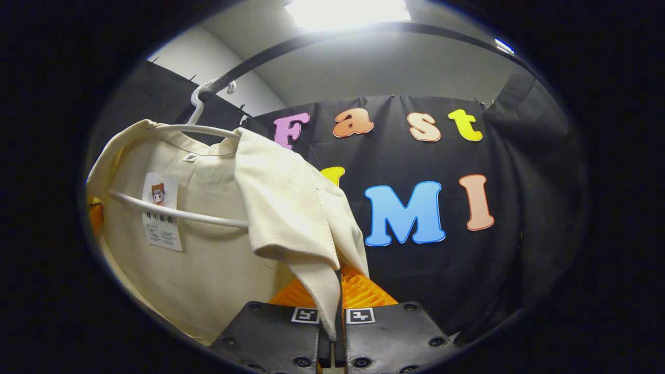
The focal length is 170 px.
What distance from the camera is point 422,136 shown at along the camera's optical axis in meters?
0.733

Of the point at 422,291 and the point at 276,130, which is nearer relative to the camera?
the point at 422,291

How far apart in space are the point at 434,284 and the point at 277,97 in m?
3.219

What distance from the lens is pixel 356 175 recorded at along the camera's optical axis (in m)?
0.763

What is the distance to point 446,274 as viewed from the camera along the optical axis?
49.5cm

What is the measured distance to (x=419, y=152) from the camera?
71.0 centimetres

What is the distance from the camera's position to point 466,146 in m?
0.639

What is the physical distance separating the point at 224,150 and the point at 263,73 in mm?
2775

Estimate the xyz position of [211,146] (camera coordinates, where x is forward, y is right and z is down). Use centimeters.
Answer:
(15.3, -14.8, -6.0)

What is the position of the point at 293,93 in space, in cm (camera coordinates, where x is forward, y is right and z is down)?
(228.4, -68.9, -186.0)

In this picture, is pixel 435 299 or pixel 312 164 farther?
pixel 312 164

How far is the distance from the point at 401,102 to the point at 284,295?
3.756ft

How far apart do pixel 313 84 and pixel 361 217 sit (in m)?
2.469

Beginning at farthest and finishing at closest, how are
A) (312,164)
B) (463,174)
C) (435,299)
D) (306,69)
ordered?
(306,69), (312,164), (463,174), (435,299)

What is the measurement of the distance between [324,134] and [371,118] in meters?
0.290

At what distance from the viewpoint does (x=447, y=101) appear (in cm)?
76.1

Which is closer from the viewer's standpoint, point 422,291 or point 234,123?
point 422,291

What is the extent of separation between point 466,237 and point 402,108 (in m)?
0.862

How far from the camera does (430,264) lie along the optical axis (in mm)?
535

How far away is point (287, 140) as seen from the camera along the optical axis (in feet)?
3.134

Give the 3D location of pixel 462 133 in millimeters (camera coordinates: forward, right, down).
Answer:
(667, 707, -359)

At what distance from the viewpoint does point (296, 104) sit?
2.569 meters

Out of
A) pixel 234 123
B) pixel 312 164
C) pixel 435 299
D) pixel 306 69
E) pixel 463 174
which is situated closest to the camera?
pixel 435 299
